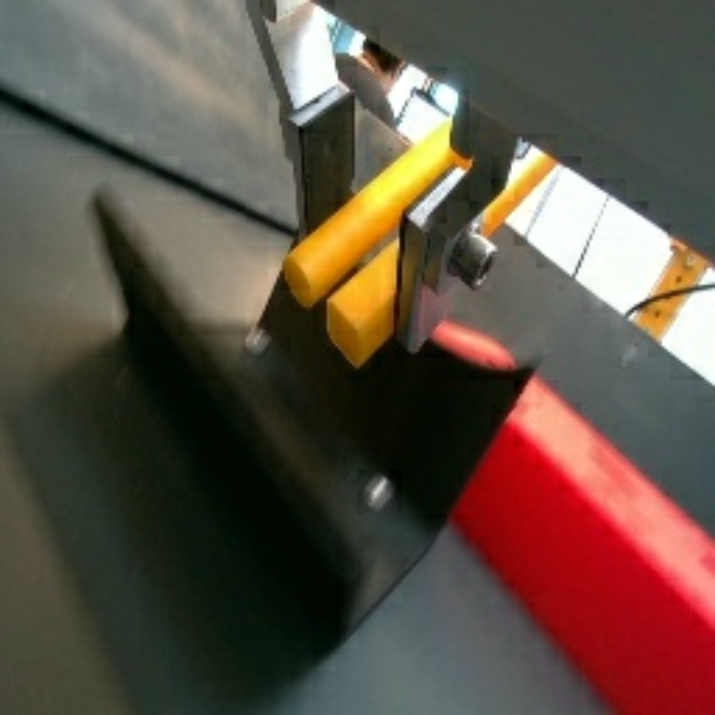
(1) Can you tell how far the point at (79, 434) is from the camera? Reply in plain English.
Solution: About 12.0 cm from the camera.
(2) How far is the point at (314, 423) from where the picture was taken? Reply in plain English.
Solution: That's 18.9 cm.
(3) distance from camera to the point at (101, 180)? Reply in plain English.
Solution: It's 26.2 cm away.
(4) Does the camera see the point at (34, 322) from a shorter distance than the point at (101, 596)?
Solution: No
